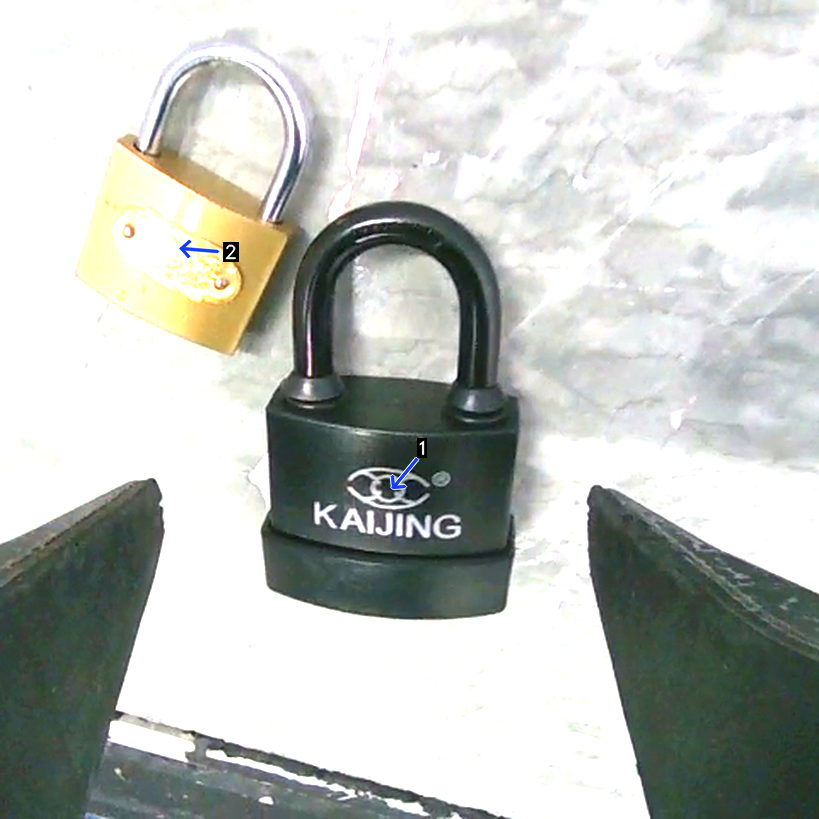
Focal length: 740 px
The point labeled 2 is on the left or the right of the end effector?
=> Left.
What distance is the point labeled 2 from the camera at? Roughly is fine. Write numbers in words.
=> Fourteen centimetres.
